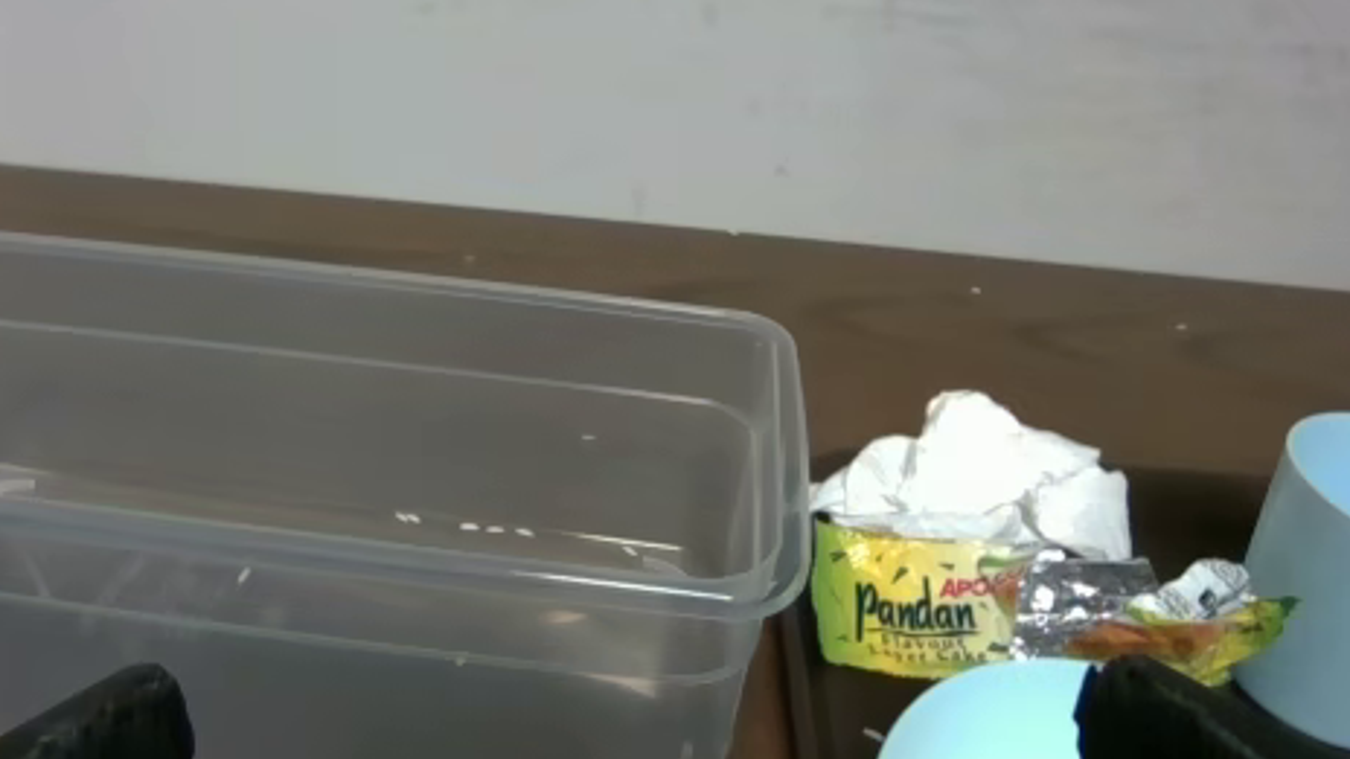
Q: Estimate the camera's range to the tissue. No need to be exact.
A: 0.35 metres
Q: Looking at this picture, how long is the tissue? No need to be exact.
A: 0.10 metres
